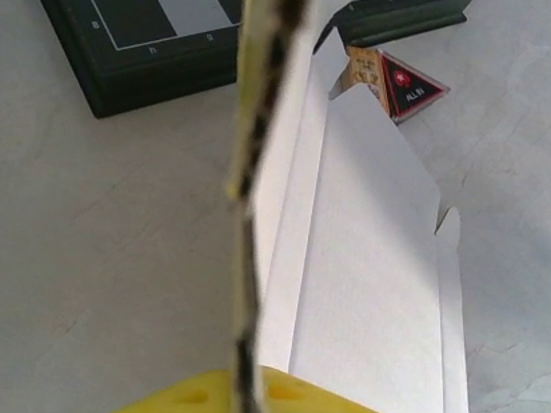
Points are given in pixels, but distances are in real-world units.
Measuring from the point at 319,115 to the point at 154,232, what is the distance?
117mm

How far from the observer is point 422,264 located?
33.2 cm

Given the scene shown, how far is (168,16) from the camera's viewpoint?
32.2 cm

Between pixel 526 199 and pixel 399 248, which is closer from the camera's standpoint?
pixel 399 248

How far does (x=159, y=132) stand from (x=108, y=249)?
0.283 ft

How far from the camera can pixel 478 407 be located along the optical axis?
1.097ft

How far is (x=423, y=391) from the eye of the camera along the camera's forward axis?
29.2 centimetres

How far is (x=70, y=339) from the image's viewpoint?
0.869ft

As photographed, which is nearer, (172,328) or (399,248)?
(172,328)

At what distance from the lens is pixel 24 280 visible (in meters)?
0.268

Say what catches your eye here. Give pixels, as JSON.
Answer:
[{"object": "paper box", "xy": [374, 280]}]

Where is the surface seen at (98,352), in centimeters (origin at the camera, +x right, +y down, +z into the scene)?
(-9.3, 7.6, 26.7)

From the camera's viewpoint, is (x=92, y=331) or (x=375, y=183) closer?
(x=92, y=331)

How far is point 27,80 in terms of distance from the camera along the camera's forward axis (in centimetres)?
31.5

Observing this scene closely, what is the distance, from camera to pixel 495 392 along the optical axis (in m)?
0.343

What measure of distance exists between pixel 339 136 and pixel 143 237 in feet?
0.412

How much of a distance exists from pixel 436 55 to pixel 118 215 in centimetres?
31.1

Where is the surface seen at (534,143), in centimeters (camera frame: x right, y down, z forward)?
(21.7, -5.3, 45.6)
